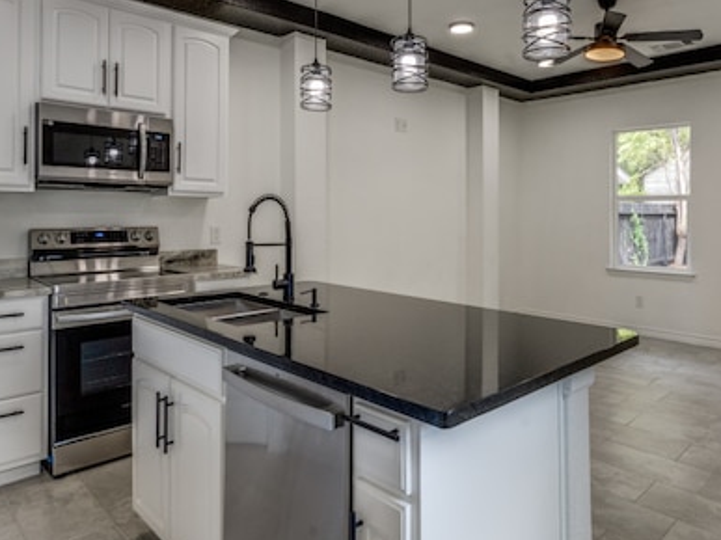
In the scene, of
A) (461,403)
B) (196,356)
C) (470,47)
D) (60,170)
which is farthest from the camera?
(470,47)

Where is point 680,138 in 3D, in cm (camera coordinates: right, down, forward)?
(312, -128, 533)

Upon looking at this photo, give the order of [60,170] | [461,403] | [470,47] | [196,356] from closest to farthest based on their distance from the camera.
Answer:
[461,403] → [196,356] → [60,170] → [470,47]

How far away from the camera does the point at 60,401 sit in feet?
9.74

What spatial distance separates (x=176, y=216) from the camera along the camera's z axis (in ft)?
13.1

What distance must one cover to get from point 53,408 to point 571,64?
5118 mm

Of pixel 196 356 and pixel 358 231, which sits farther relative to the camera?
pixel 358 231

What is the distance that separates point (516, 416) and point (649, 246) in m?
5.01

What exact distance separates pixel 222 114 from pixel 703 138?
4313mm

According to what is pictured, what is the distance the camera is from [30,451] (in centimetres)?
298

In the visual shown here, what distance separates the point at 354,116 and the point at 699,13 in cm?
274

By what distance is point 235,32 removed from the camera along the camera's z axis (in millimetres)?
3862

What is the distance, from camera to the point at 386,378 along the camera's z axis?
1250 mm

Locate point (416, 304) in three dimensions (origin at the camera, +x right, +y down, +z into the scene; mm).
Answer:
(221, 129, 2217)

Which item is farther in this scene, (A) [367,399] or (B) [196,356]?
(B) [196,356]

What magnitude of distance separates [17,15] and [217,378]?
2395 mm

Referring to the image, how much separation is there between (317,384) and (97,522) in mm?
1738

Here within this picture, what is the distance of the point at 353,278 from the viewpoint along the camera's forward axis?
5027 millimetres

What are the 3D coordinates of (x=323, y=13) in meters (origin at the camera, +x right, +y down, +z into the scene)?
(-0.26, -1.84, 4.05)

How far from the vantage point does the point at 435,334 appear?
1.70 metres

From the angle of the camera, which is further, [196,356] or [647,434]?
[647,434]

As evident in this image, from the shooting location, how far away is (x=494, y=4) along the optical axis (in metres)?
3.82

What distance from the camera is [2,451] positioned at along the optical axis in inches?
114
